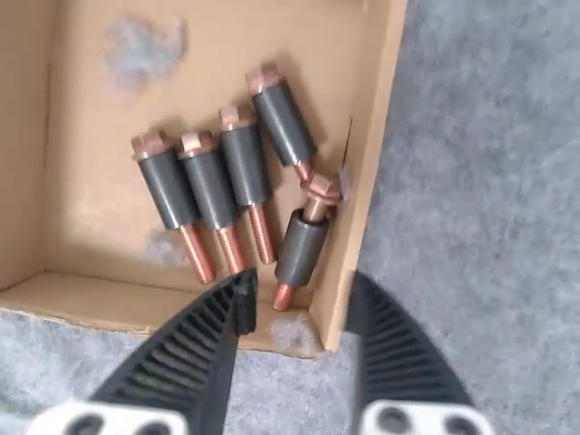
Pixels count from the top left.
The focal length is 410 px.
**Give the depth of the cardboard box at x=376, y=109 relative to the camera. I need it in inches.**
6.3

**Give the depth of the copper bolt at x=195, y=254 relative to the camera. I need it in inches.**
7.9

**Give the depth of the dark grey sleeve at x=168, y=190 relative to the camera. I need it in inches.**
7.4

**Give the depth of pixel x=440, y=317 relative to the camera. I need it in inches.**
8.3

**Give the depth of the grey carpet at x=489, y=181 relative to the camera. I need it in inches.**
8.0

**Give the depth of pixel x=206, y=145 relative to the camera. I need it in inches.**
7.2

